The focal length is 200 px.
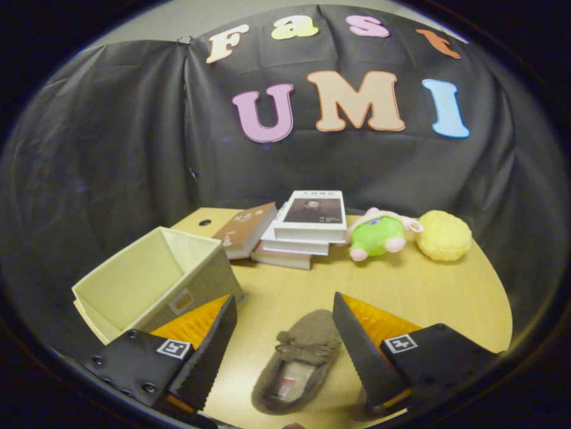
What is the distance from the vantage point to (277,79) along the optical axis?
67.8cm

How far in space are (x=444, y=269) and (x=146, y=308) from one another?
73.3 cm

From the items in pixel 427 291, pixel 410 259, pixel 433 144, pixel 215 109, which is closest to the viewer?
pixel 427 291

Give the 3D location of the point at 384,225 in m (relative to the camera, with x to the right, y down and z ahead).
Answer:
(0.231, 0.028, 0.419)

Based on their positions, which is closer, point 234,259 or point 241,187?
point 234,259

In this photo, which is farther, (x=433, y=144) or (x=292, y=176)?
(x=292, y=176)

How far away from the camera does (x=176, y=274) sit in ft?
1.42

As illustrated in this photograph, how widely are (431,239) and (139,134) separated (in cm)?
124.7

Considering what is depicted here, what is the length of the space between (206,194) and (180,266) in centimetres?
74.4

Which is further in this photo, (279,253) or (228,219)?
(228,219)

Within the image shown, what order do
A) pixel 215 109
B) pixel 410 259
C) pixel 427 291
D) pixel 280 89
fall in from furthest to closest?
pixel 215 109 → pixel 280 89 → pixel 410 259 → pixel 427 291

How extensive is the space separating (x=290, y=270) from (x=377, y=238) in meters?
0.22

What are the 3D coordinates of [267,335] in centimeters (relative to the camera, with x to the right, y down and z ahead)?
(-3.3, 24.6, 28.7)

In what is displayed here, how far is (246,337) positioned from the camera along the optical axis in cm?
28.6

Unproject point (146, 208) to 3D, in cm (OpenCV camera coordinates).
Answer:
(-69.6, -4.4, 81.4)

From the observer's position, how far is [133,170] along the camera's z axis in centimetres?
71.8

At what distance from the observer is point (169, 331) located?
0.08m

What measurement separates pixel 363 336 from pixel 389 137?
79.2 centimetres

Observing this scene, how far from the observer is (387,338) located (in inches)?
2.76

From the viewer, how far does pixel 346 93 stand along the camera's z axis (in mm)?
617

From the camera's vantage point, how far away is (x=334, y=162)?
2.590 feet

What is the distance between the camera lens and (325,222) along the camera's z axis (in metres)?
0.45

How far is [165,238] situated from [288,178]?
25.34 inches
